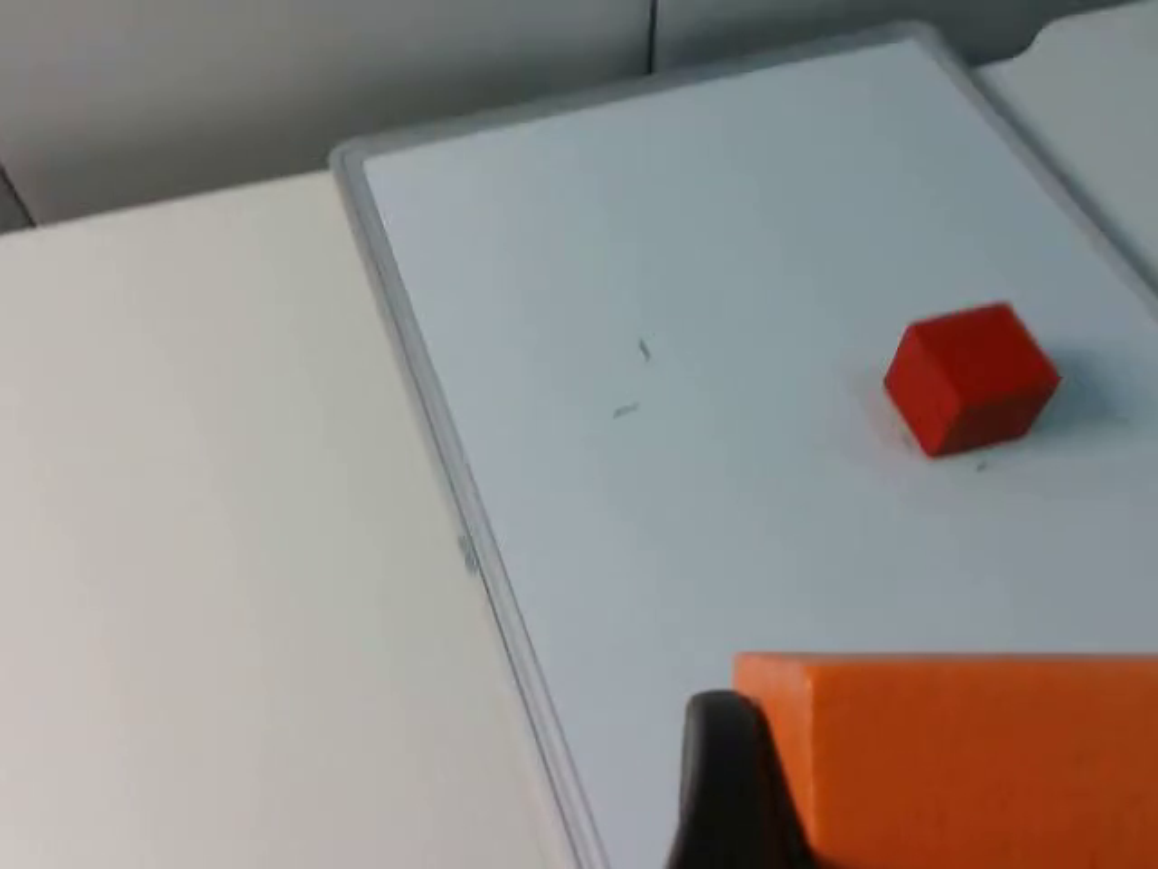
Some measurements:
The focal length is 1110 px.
Guess how far the orange cube at (979,752) is from the lens. Roughly is fine.
About 9 centimetres
The red cube at (972,377) and the orange cube at (979,752): distance? Roughly is fine.
About 43 centimetres
What's the red cube at (972,377)'s width? Roughly is fine.
About 8 centimetres
From where this photo was taken, how far away is the red cube at (972,377)? Roughly is fine.
About 49 centimetres
